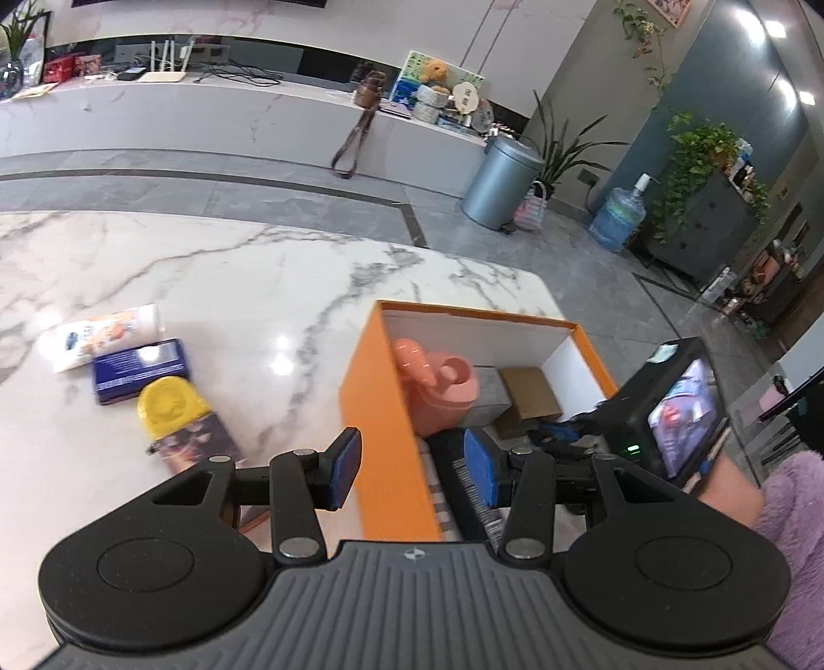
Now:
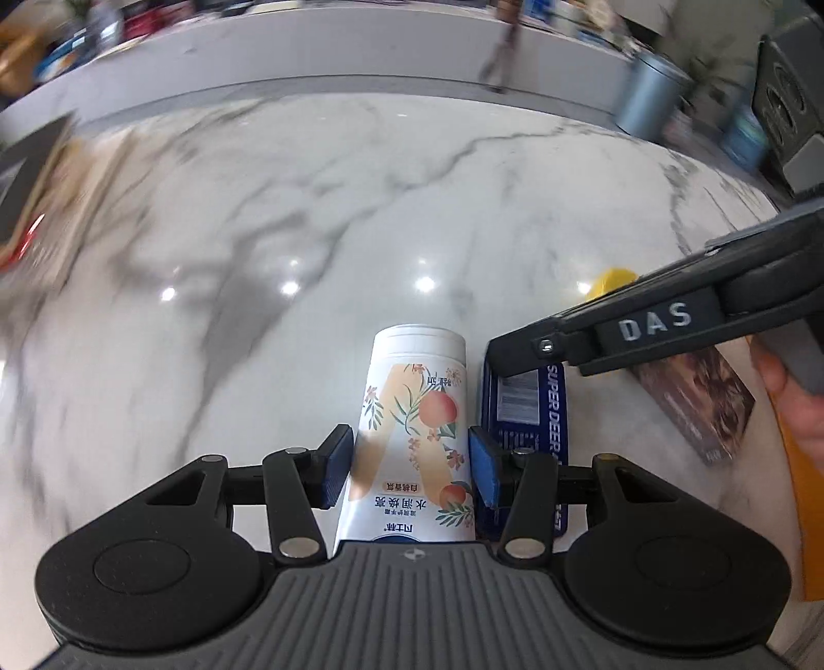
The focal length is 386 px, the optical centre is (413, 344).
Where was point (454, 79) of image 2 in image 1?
[307, 163]
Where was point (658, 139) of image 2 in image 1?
[505, 225]
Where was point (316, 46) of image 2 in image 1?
[188, 121]
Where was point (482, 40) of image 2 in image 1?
[341, 125]
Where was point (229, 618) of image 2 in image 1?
on the gripper
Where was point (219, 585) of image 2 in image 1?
on the gripper
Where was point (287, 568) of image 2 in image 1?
on the gripper
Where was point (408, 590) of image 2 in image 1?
on the gripper
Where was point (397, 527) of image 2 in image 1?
out of view
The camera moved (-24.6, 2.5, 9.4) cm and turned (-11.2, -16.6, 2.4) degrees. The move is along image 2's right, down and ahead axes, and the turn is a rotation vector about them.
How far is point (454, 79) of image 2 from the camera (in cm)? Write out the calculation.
Same point in image 1: (307, 163)
Lens distortion: too large to triangulate
Estimated depth ≈ 131.1 cm
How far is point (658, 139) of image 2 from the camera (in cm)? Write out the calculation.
Same point in image 1: (505, 225)
Lens distortion: too large to triangulate
Estimated depth ≈ 130.5 cm
